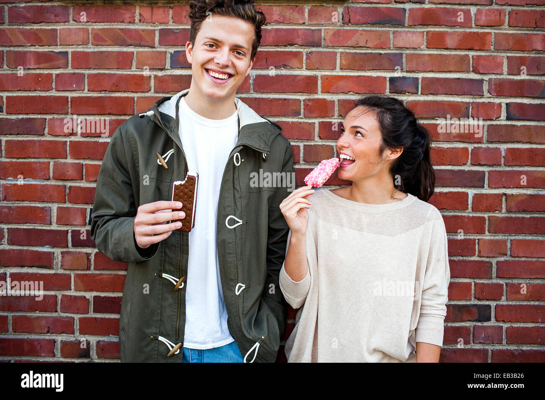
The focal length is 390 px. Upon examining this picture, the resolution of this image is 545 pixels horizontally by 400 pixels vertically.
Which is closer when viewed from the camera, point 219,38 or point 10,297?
point 219,38

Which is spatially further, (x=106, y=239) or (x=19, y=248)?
(x=19, y=248)

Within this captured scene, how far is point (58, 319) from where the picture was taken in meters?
2.72

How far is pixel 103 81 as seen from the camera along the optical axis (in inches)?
104

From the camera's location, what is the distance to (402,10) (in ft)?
8.65

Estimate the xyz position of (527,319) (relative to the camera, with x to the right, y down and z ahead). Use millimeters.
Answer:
(1799, 842, 2738)

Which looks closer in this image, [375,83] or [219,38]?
[219,38]

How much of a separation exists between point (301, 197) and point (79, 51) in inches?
72.4

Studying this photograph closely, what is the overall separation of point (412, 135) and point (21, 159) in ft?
8.62

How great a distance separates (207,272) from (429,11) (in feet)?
7.46

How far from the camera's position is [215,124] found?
91.7 inches

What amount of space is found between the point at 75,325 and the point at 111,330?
26 cm

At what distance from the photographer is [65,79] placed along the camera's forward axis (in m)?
2.65

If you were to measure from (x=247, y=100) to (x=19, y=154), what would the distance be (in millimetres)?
1624

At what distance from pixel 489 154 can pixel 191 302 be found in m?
2.22

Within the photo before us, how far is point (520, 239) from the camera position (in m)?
2.72

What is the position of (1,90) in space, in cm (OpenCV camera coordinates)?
(-187, -76, 267)

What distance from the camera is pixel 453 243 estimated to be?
8.90 ft

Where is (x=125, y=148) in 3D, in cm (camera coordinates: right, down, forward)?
(-85, -30, 224)

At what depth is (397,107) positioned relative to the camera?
2.41 m

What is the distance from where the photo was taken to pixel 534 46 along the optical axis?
2.67 m
